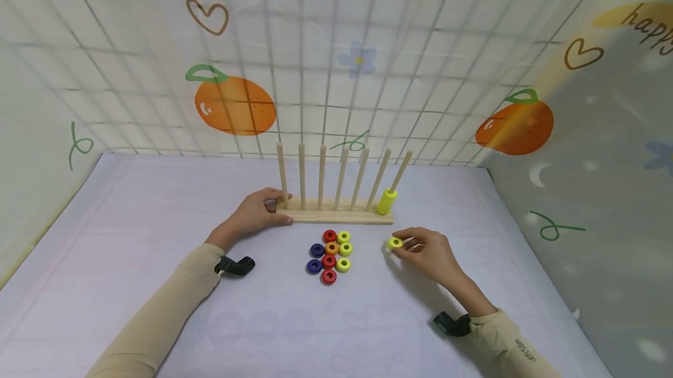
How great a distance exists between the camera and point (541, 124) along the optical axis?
1.810 feet

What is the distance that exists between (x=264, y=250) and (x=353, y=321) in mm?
218

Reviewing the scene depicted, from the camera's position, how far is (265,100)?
50.9 centimetres

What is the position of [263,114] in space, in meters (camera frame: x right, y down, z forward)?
(-0.158, -0.176, 0.540)

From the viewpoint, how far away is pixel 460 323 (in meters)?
0.403

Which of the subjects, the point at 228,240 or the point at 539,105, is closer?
the point at 228,240

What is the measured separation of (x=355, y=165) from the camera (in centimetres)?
71.2

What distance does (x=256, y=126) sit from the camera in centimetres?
56.6

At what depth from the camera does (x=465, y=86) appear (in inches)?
19.65

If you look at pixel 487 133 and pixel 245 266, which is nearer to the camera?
pixel 245 266

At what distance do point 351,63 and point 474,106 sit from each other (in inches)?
11.37

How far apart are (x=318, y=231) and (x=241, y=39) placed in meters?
0.413

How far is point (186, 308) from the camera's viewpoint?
0.379 meters

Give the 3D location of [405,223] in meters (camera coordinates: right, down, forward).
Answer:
(0.161, 0.094, 0.605)

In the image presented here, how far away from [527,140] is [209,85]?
693mm

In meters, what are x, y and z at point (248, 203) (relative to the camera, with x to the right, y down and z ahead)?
(-0.172, 0.033, 0.484)

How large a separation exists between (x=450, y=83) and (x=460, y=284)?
16.03 inches

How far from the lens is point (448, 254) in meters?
0.419

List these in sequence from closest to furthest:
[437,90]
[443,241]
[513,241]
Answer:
[443,241] → [437,90] → [513,241]

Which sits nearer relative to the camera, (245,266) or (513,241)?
(245,266)

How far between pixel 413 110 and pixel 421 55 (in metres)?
0.131

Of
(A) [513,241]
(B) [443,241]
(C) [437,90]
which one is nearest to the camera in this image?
(B) [443,241]

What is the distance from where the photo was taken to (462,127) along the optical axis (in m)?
0.598
